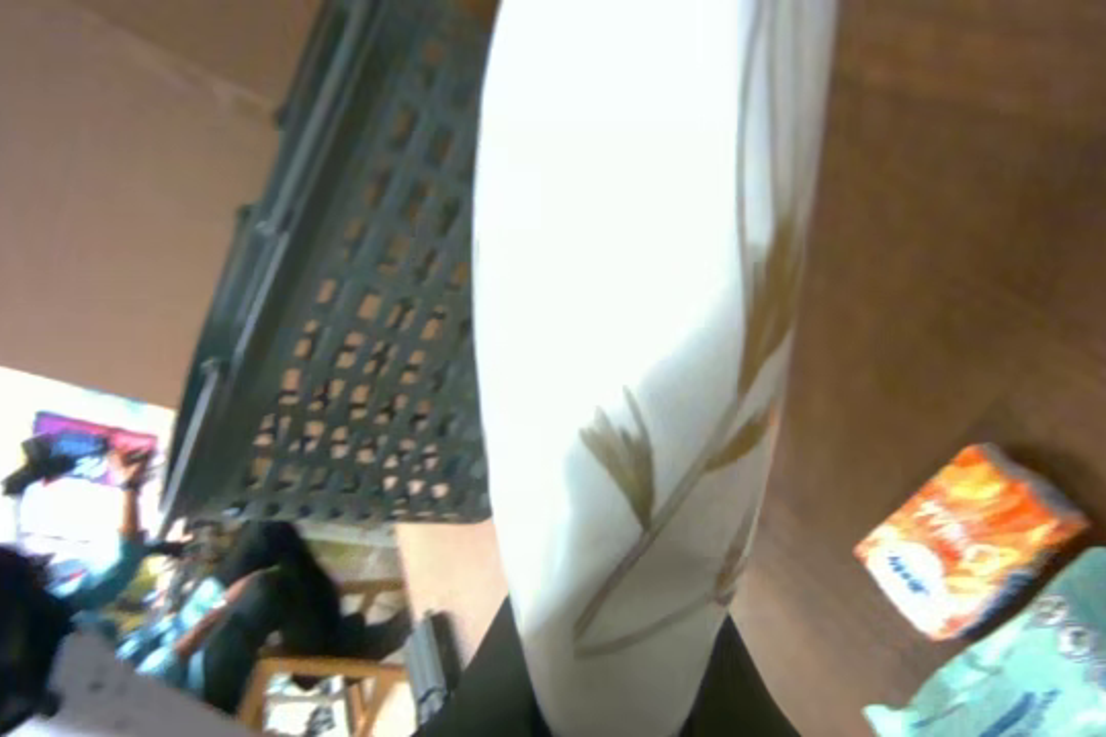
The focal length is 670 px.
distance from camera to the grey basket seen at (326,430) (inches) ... 18
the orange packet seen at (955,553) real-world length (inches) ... 3
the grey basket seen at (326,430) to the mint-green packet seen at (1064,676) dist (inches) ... 17
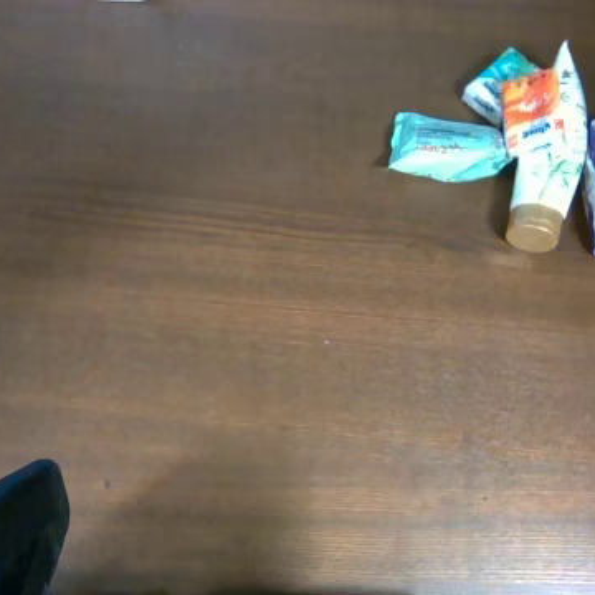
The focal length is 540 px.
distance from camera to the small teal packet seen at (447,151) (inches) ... 20
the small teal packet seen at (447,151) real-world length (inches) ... 5
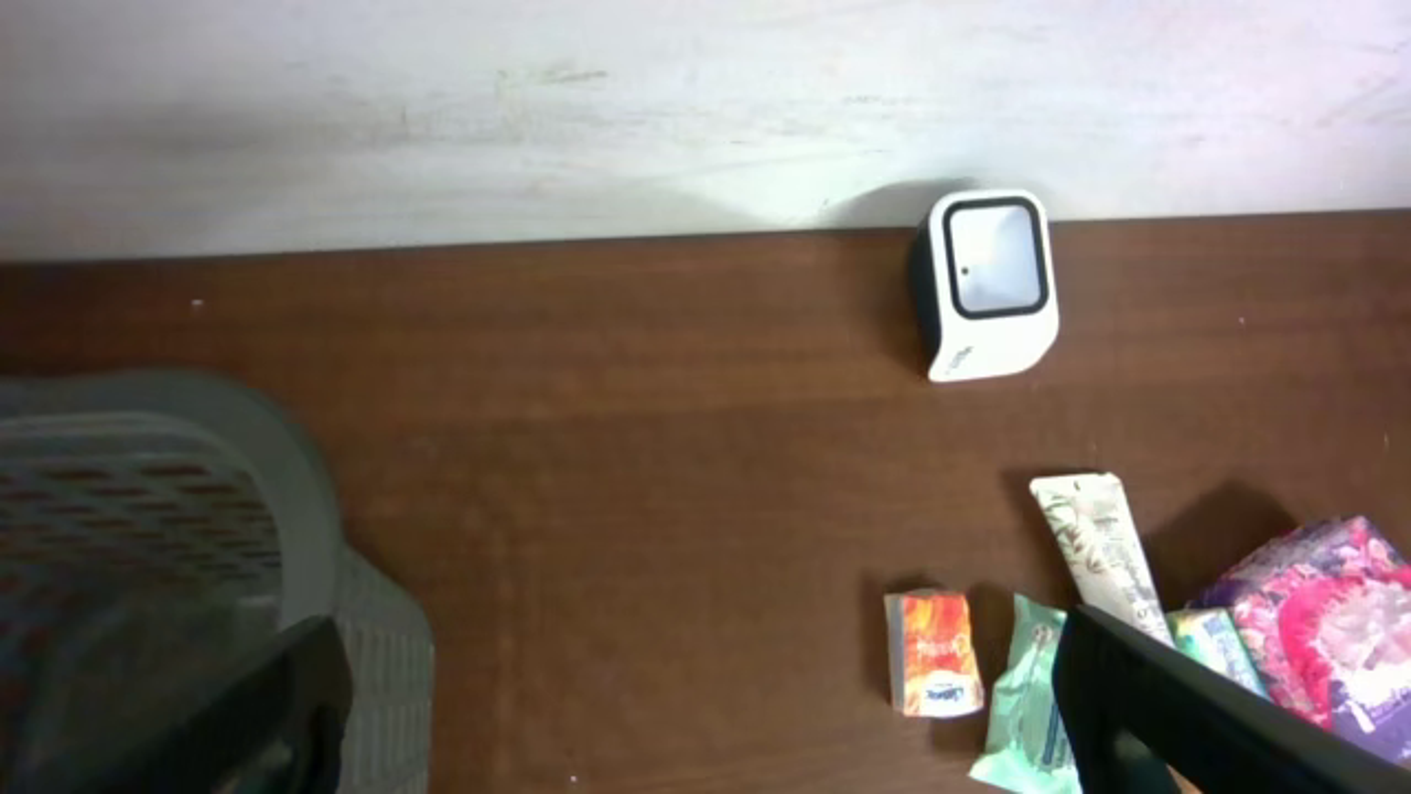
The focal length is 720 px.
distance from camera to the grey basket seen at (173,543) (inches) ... 14
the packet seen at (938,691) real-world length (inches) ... 3
